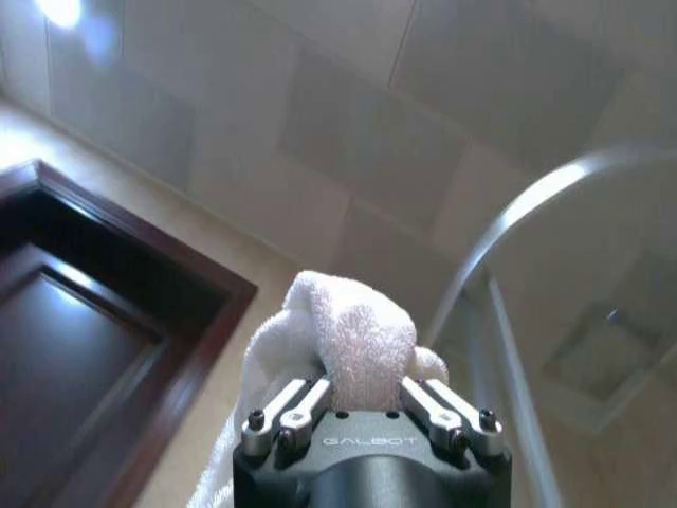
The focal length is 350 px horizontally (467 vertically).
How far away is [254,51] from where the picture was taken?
1.152 meters

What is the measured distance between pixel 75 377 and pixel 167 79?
80.4 cm

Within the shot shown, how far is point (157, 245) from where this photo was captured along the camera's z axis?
3.782 ft

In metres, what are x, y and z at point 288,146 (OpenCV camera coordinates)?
(-0.193, -0.301, 1.242)

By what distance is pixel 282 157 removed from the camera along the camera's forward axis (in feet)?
4.140

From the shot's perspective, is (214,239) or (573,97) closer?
(573,97)

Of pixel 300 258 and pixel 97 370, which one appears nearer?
pixel 97 370

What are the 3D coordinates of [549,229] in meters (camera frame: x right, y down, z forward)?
(0.649, -0.066, 1.064)

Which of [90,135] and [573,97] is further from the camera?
[90,135]

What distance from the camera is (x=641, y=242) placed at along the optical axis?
1017 mm

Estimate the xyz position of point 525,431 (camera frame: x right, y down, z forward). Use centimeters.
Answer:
(28.1, 19.9, 51.9)

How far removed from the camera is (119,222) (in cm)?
115.0

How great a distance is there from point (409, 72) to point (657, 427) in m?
1.138

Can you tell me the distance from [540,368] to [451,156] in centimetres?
64.5

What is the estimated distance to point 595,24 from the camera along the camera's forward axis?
36.40 inches

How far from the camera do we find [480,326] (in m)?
0.768

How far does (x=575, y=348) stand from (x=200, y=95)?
1478 millimetres

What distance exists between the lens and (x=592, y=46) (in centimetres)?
94.2

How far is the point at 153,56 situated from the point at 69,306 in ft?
2.288

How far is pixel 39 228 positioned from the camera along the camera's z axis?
1.144 m

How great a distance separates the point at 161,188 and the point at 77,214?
0.309 m
